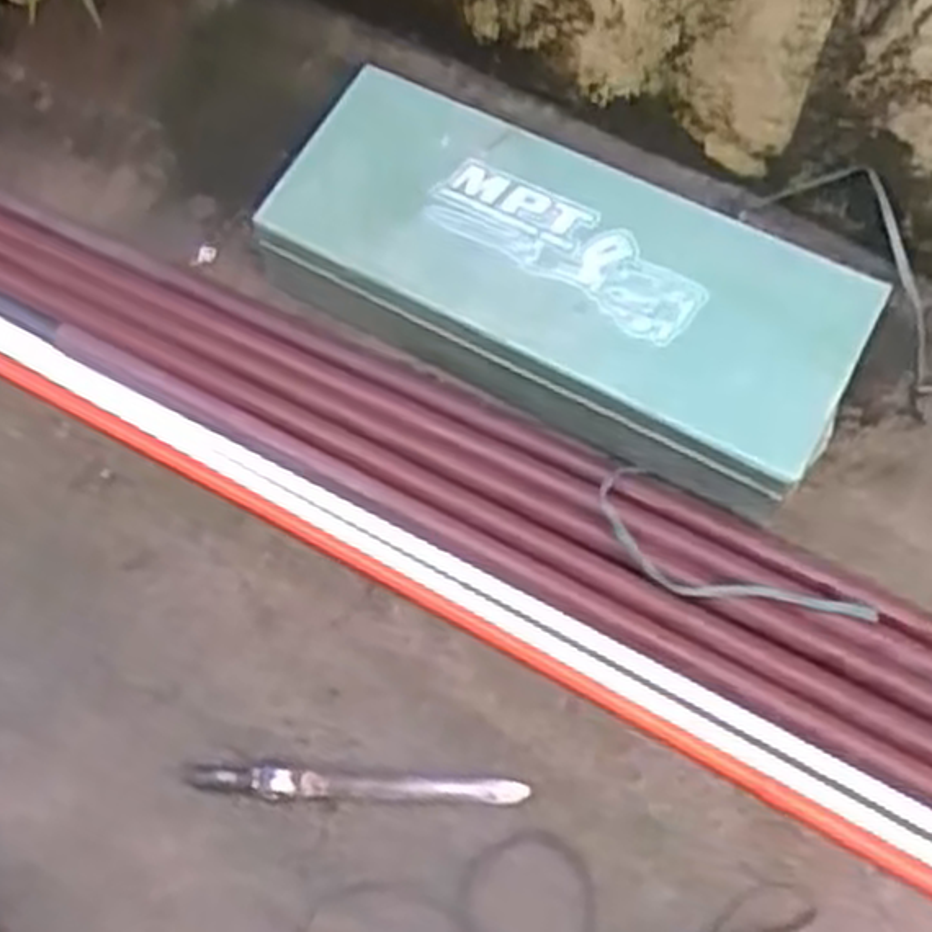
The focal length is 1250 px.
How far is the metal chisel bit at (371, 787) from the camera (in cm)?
129.4
